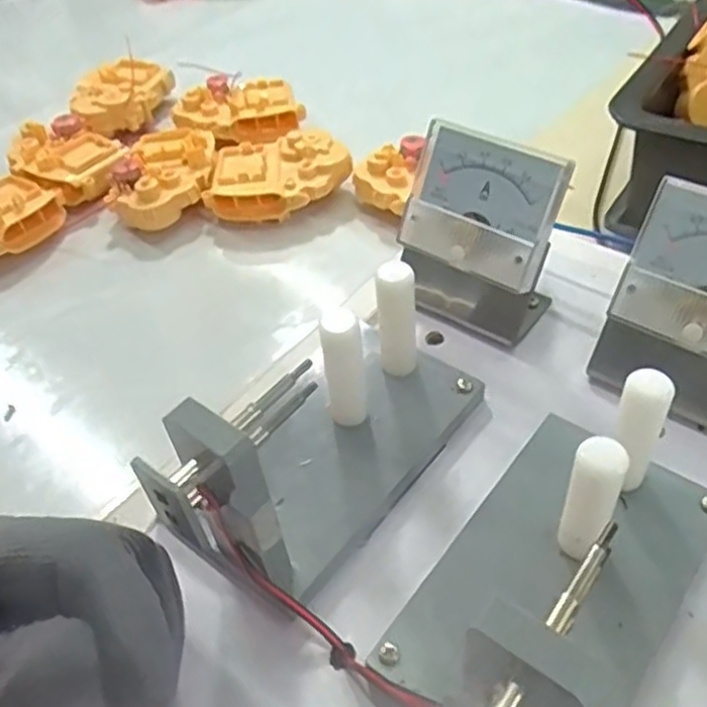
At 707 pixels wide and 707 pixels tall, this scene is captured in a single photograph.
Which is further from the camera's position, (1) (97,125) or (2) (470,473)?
(1) (97,125)

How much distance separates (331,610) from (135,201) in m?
0.345

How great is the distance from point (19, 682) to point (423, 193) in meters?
0.238

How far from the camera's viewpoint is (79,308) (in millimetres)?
477

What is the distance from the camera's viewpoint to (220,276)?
488mm

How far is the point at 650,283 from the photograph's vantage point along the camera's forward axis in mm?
275

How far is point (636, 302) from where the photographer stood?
276mm

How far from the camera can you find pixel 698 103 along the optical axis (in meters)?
0.443

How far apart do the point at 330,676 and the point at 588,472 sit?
10.4cm

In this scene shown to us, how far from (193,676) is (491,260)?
0.194 metres

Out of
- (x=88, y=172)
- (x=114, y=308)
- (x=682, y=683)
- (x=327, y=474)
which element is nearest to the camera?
(x=682, y=683)

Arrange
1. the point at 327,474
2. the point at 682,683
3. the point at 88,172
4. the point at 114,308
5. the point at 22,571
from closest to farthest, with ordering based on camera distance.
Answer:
1. the point at 22,571
2. the point at 682,683
3. the point at 327,474
4. the point at 114,308
5. the point at 88,172

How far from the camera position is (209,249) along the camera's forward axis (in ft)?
1.634

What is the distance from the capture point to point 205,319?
0.479 m

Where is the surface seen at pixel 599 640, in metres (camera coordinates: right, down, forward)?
(0.075, 0.088, 0.222)

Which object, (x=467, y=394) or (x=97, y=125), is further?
(x=97, y=125)

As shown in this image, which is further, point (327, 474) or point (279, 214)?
point (279, 214)

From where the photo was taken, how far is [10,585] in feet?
0.571

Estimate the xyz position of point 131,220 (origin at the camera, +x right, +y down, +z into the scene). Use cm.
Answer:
(-15.5, -9.3, 50.7)

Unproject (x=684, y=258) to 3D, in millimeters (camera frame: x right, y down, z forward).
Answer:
(124, -36, 271)

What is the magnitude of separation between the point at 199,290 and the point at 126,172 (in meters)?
0.100

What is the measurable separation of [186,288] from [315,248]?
0.298 ft

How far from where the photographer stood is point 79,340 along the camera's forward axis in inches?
18.18
